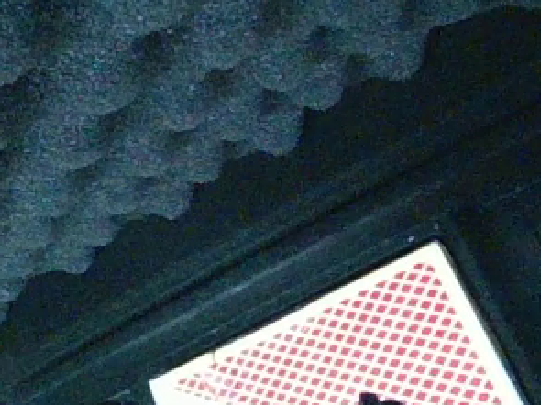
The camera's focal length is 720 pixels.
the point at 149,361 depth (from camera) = 20.5 cm
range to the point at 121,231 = 18.5 cm
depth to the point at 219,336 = 20.0 cm
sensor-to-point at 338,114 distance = 16.7 cm
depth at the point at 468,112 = 16.4 cm
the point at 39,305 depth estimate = 19.7 cm
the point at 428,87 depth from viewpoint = 16.2 cm
